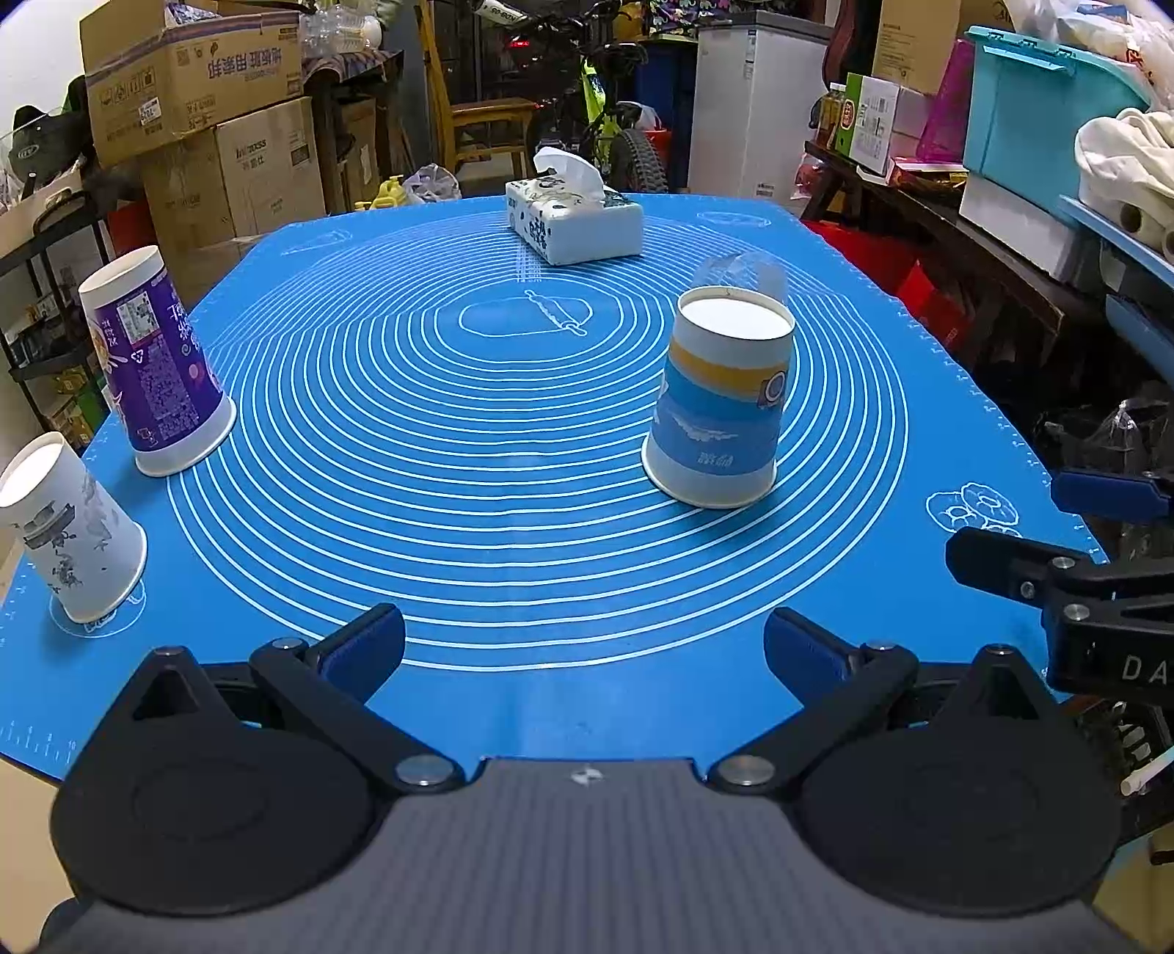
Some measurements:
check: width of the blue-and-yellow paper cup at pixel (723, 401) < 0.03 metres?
nope
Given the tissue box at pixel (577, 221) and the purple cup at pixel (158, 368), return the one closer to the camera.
the purple cup
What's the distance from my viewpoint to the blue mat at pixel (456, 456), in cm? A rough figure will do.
27 centimetres
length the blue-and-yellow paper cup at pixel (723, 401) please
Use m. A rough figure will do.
0.10 metres
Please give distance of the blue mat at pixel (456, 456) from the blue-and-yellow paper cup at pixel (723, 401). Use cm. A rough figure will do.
14 centimetres
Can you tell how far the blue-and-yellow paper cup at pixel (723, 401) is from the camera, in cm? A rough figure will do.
22 centimetres
